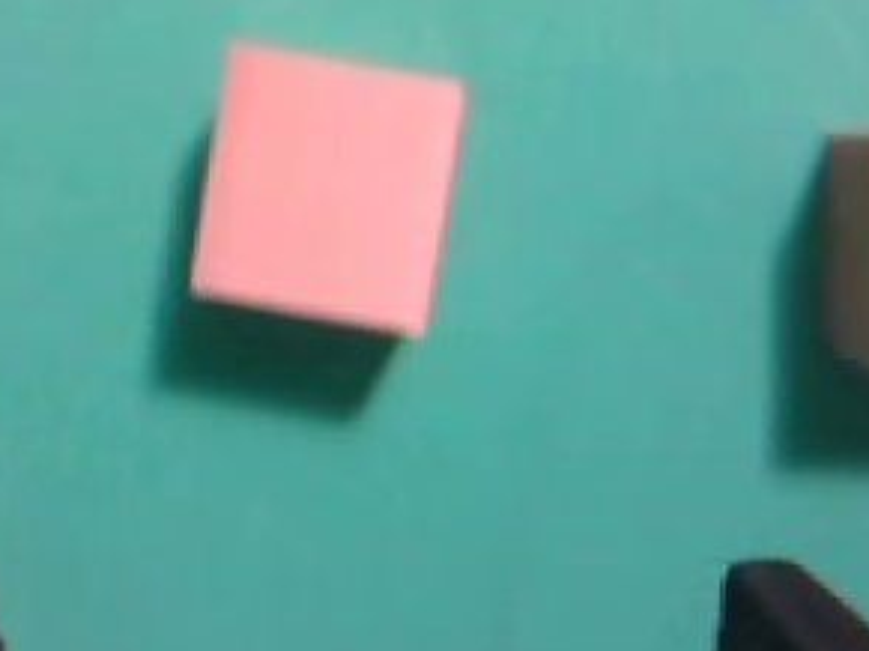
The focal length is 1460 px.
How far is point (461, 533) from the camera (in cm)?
21.3
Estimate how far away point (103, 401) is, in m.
0.212
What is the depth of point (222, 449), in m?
0.213
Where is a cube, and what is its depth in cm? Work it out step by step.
Location: (329, 189)
Edge pixels: (305, 318), (353, 62)
Size in the image = √((353 - 305)² + (318 - 62)²) = 260 px
Physical size ≈ 3.3 cm
Depth = focal length × physical size / size in the image = 1460 × 3.3 / 260 = 18.5 cm
